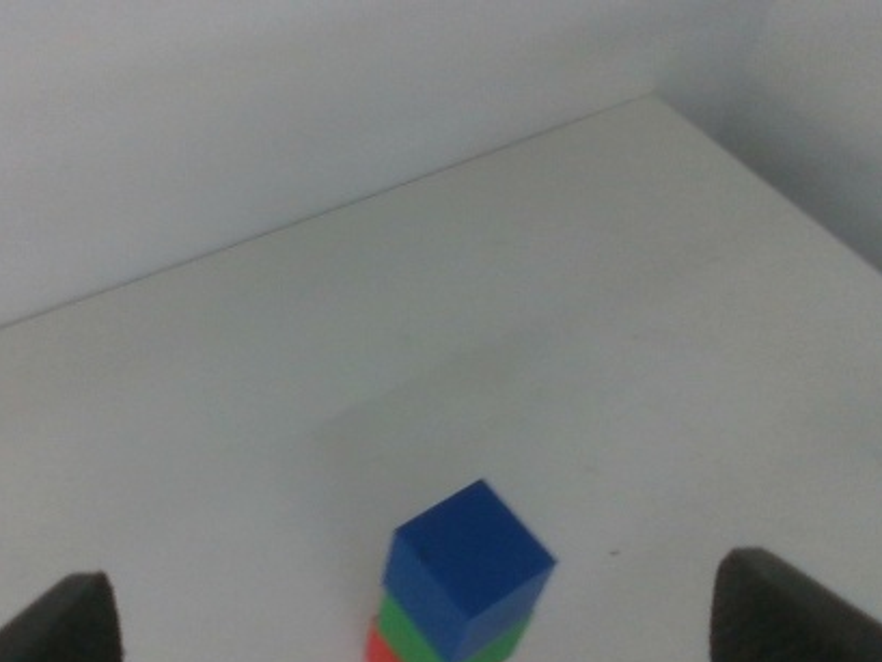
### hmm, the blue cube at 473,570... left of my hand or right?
right

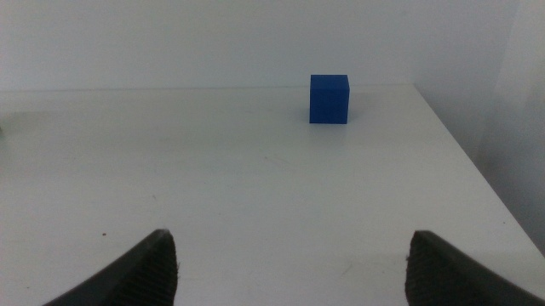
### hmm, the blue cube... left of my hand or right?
right

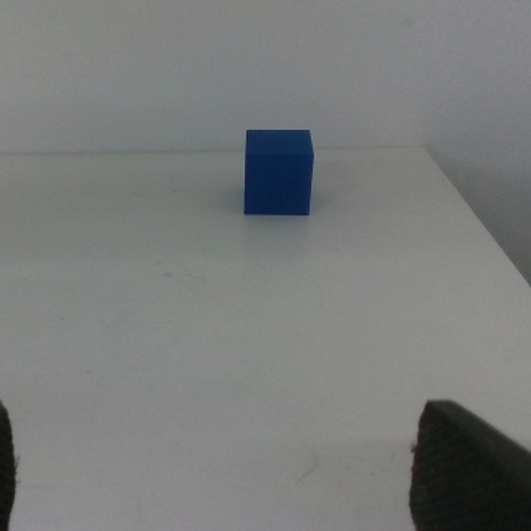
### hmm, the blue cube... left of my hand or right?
right

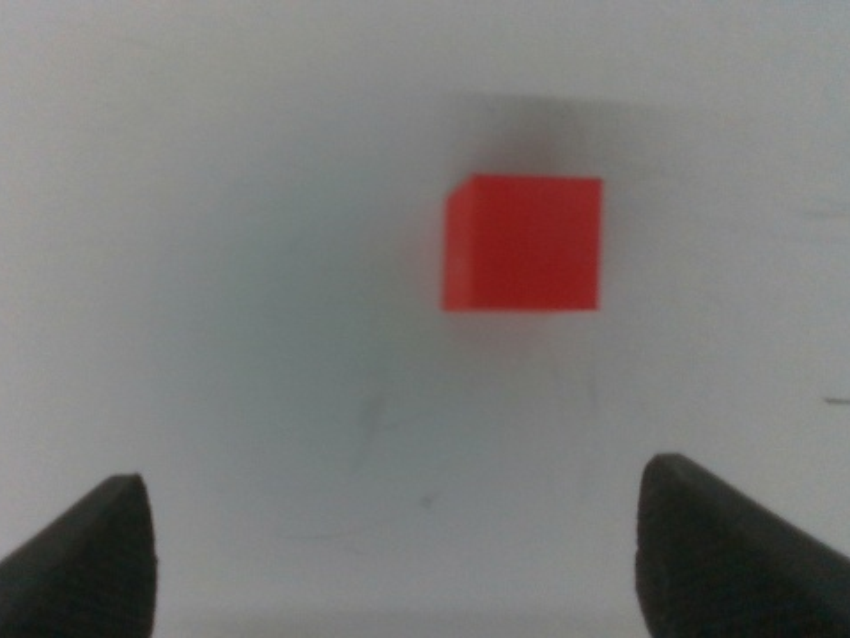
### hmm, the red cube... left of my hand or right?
right

